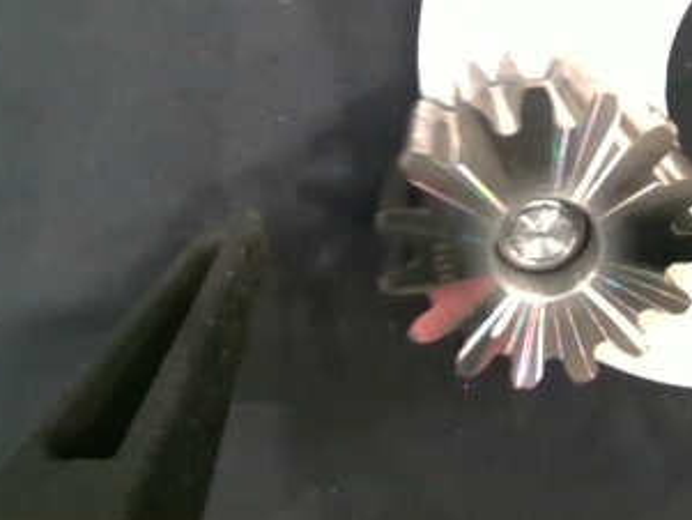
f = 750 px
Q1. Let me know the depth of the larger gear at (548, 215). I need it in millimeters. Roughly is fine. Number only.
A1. 107

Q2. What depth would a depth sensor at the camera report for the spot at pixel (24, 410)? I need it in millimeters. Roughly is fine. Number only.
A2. 180

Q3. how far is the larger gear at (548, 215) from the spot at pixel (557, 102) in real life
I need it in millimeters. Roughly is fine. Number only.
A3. 17

